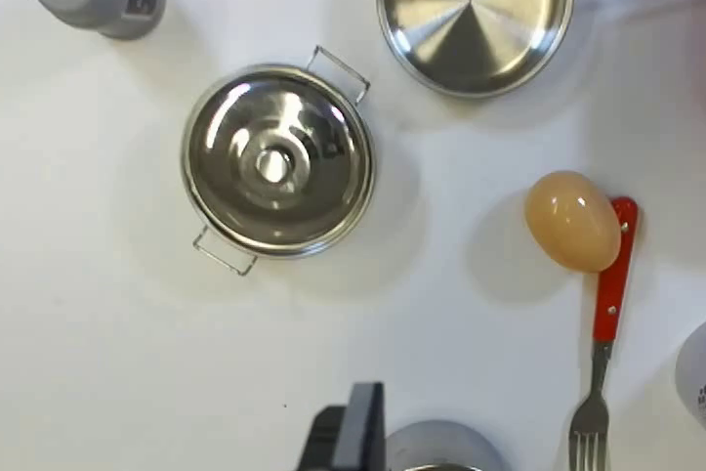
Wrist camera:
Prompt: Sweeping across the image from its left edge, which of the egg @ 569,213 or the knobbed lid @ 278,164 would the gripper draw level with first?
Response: the knobbed lid

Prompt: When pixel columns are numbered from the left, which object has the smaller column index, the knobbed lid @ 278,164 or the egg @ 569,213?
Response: the knobbed lid

